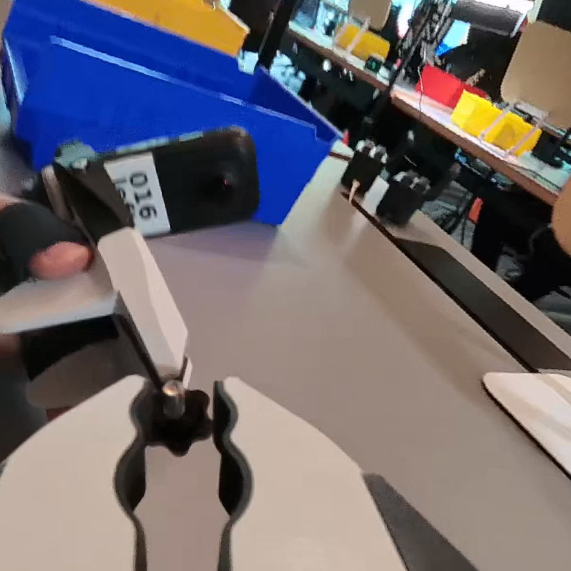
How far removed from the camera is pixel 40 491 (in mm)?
78

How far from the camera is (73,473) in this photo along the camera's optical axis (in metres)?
0.084

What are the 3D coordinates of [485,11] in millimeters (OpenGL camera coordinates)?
(653, 903, -2324)

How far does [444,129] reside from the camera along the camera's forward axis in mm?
2242

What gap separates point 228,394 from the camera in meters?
0.117

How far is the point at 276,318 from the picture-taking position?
43.0 centimetres

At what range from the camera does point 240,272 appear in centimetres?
47.1

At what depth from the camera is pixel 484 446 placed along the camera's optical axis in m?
0.407

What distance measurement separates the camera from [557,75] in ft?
6.885

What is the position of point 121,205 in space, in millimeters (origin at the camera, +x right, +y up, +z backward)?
(-59, 26, -186)

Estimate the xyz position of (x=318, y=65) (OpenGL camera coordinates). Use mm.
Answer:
(103, 1045, -3082)

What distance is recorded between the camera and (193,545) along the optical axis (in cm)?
21.5
